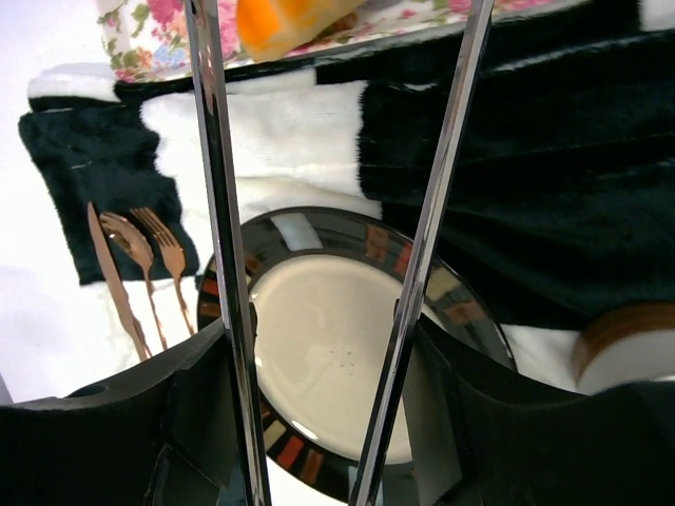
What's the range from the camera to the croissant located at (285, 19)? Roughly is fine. Around 190 mm.
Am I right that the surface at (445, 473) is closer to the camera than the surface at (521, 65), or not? Yes.
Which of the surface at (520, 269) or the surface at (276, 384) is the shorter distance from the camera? The surface at (520, 269).
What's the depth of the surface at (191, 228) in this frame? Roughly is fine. Around 298 mm.
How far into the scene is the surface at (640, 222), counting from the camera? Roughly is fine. Around 172 mm.
